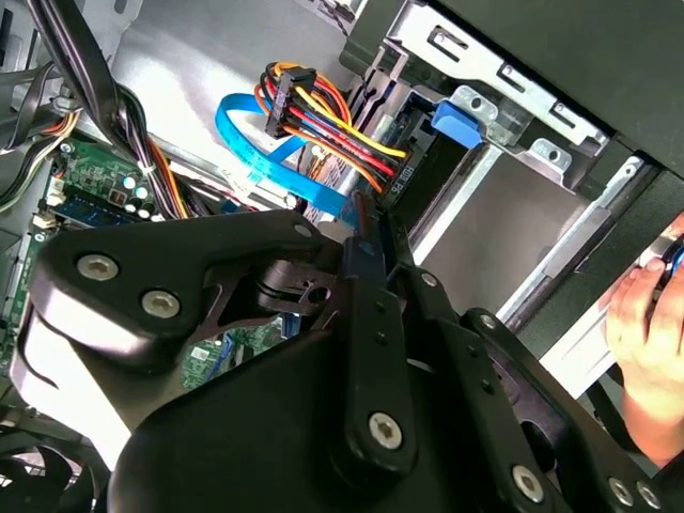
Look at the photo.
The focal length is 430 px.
Need depth of point [315, 74] from the camera. Use centimeters. Answer: 14.3
Is point [131, 407] less than 3.9 centimeters out from the lens? Answer yes or no. Answer: no
Estimate the distance between the camera and point [393, 172]. Use centimeters. Answer: 15.1
Which one's nearer, point [66, 277] or point [530, 233]? Answer: point [66, 277]
